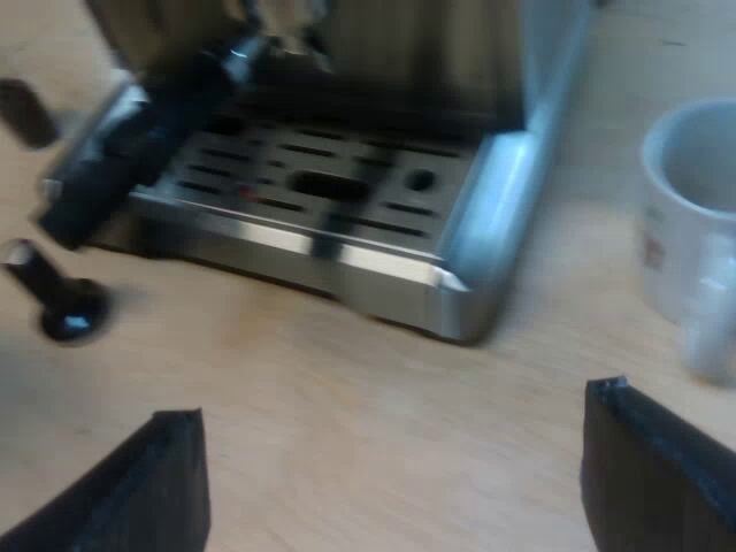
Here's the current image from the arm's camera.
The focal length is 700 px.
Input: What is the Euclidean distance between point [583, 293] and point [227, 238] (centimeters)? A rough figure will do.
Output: Just about 22 centimeters.
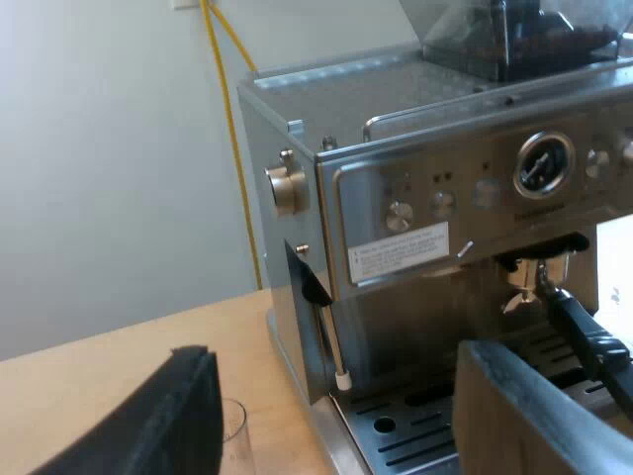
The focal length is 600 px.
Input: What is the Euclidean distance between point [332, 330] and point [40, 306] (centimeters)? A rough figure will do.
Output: Just about 87 centimeters.
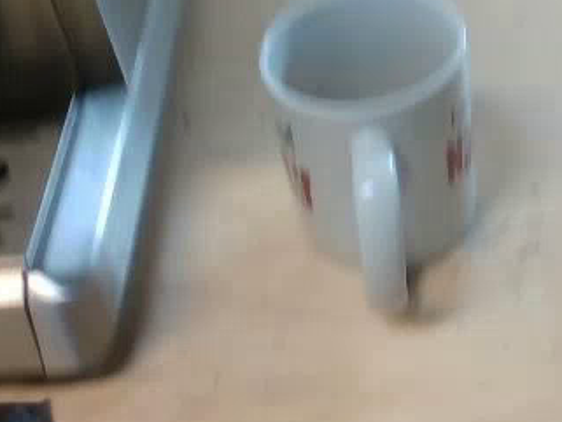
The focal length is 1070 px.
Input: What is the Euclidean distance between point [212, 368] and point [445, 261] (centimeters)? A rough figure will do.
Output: Just about 11 centimeters.
